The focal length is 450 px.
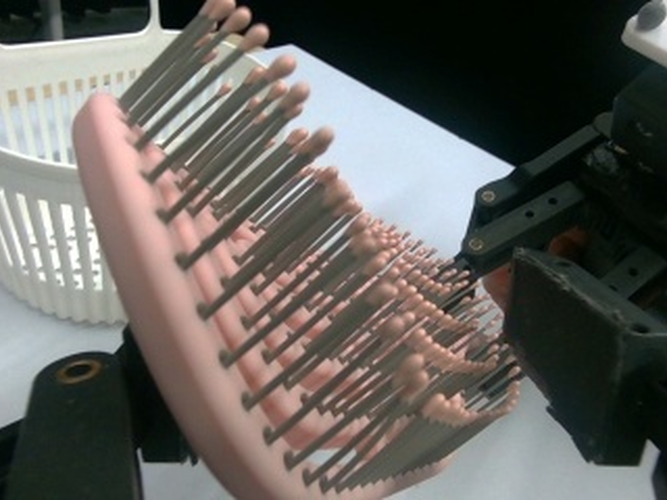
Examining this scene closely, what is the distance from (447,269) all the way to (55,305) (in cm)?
18.3

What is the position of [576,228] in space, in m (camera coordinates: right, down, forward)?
(0.105, -0.009, 0.195)

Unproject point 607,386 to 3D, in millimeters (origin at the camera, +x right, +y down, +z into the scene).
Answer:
(51, 25, 83)

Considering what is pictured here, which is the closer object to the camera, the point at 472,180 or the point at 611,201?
the point at 611,201

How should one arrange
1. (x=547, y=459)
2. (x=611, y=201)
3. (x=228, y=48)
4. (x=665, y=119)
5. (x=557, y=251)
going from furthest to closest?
(x=228, y=48) > (x=547, y=459) > (x=557, y=251) > (x=611, y=201) > (x=665, y=119)

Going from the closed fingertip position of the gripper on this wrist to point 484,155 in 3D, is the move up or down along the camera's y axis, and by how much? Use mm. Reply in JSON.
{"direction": "up", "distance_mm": 115}

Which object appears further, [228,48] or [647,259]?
[228,48]

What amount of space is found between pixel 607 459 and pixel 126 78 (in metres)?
0.28

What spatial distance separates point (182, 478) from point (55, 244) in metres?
0.11

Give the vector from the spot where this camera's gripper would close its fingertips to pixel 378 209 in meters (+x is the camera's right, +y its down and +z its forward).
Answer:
(0.027, -0.041, 0.262)

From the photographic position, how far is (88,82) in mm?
239

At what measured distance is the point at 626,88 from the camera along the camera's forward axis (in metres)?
0.14

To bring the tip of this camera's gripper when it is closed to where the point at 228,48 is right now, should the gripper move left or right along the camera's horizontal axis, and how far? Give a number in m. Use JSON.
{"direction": "left", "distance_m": 0.074}

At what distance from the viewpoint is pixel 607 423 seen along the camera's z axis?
8.4cm

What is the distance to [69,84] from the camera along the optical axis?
23.1 cm

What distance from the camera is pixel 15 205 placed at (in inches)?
6.73

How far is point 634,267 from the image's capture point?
144 mm

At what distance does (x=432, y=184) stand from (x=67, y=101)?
304 mm

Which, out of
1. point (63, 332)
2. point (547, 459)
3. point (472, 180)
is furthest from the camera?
point (472, 180)

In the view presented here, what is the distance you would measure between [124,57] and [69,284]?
0.422 ft

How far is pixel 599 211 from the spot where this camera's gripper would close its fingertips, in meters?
0.11

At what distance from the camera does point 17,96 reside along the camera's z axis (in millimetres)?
213

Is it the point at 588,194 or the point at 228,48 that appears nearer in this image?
the point at 588,194

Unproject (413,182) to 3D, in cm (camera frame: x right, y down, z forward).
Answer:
(7.5, -6.3, 42.3)

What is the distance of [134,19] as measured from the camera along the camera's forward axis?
209.5cm

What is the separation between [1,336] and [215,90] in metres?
0.18

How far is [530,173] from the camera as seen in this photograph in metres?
0.17
